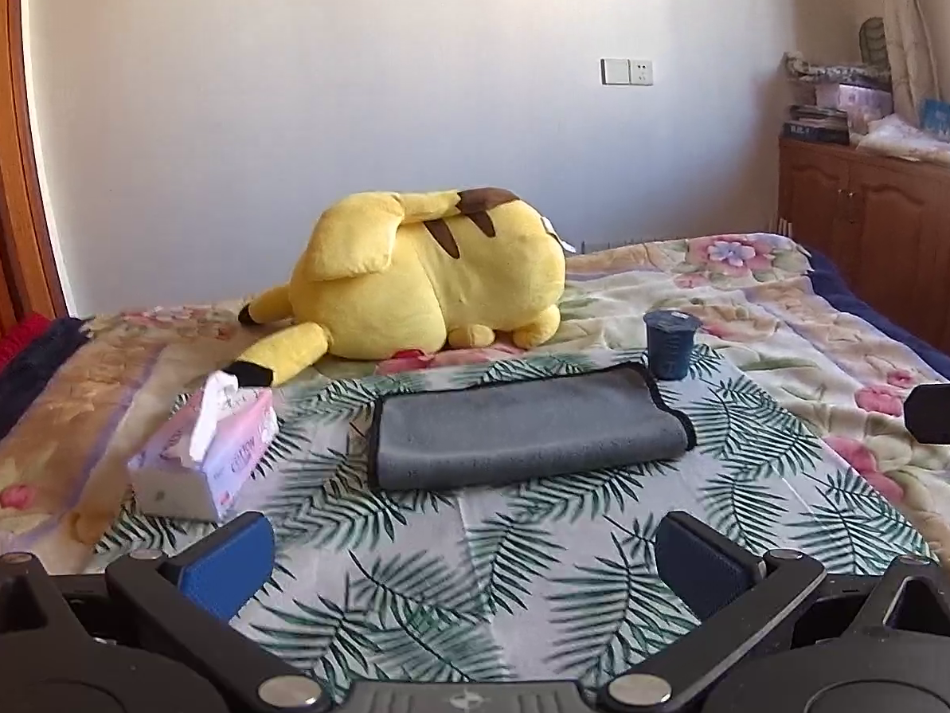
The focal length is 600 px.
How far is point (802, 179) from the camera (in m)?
1.60
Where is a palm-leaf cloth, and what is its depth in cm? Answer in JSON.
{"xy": [464, 570], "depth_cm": 39.1}
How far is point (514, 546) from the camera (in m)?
0.41
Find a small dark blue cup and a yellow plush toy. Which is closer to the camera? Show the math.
Small dark blue cup: at (671, 344), depth ≈ 61.0 cm
Yellow plush toy: at (432, 287), depth ≈ 75.6 cm
Compare the depths: 61.0 < 75.6
Answer: small dark blue cup
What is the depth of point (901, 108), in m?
1.29
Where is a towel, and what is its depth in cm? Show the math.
Location: (528, 432)
Edge pixels: (369, 451), (674, 410)
Size in the image = √((674 - 369)² + (451 - 410)²) = 308 px
True size ≈ 28.4 cm
Depth = focal length · true size / size in the image = 600 · 28.4 / 308 = 55.3 cm
